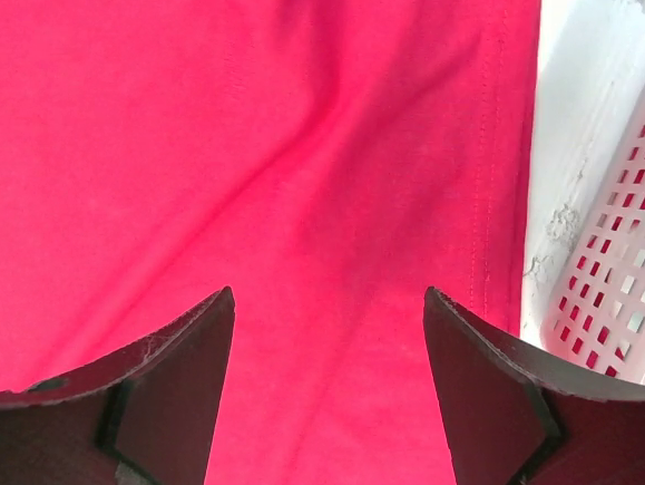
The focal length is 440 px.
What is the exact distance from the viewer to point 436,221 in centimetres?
21.0

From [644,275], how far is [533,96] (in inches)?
3.85

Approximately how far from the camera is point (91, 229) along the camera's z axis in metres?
0.20

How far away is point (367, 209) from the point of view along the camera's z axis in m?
0.21

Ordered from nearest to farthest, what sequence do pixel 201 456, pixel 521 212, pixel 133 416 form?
pixel 133 416 < pixel 201 456 < pixel 521 212

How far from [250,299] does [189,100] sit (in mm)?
96

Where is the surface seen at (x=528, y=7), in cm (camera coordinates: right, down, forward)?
(9.3, -10.6, 19.1)

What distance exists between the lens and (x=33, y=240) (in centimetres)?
20.3

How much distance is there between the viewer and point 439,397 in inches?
5.04

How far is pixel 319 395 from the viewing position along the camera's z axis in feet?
0.75

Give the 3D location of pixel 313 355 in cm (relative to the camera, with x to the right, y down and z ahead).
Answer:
(-0.4, 5.7, 22.3)

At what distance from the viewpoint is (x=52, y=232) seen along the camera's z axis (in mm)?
203

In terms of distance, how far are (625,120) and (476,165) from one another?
7.8 cm

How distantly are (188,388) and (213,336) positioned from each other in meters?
0.02

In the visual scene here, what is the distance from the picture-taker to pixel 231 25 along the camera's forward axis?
18.7 cm

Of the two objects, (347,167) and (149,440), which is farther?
(347,167)

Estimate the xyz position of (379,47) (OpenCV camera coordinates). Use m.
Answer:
(0.025, -0.087, 0.192)

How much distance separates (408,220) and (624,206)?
91 millimetres

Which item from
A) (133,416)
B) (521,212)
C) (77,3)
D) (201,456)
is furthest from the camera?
(521,212)

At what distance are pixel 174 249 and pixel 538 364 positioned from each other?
0.550 feet

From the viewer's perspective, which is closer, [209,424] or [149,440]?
[149,440]

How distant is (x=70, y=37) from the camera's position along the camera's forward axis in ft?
0.60

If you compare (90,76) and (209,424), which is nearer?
(209,424)
